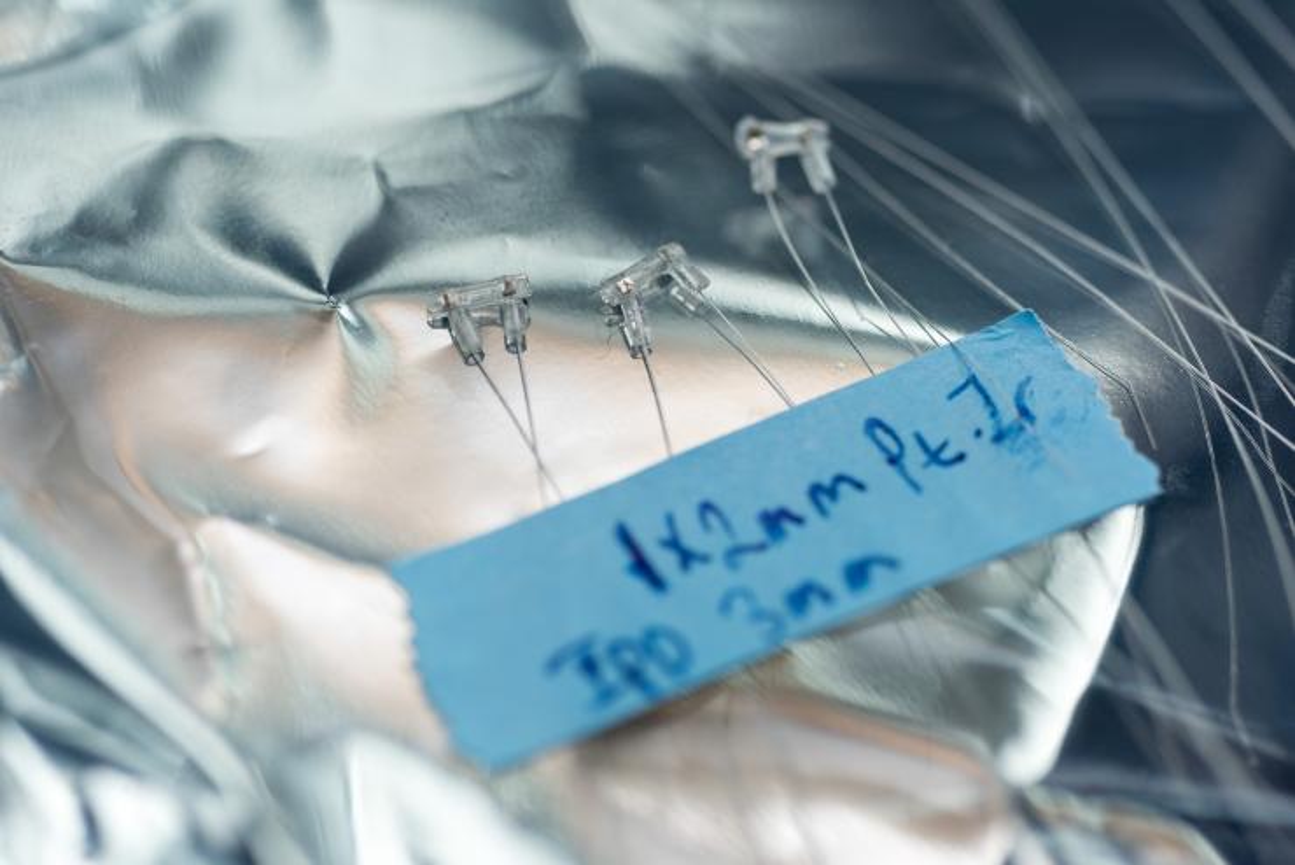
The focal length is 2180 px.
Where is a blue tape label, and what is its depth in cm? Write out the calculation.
Pixel: (762, 540)
Opposite edges: (426, 676), (1103, 403)
Size in the image = sqrt((1103 - 426)^2 + (676 - 403)^2) = 730 px
Physical size ≈ 4.0 cm
Distance = focal length * physical size / size in the image = 2180 * 4.0 / 730 = 11.9 cm
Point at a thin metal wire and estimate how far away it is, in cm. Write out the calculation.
Pixel: (811, 281)
Opposite edges: (765, 193), (868, 373)
Size in the image = sqrt((868 - 765)^2 + (373 - 193)^2) = 207 px
Physical size ≈ 1.3 cm
Distance = focal length * physical size / size in the image = 2180 * 1.3 / 207 = 13.7 cm
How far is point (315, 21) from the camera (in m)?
0.148
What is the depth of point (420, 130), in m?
0.145
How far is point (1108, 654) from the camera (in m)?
0.120
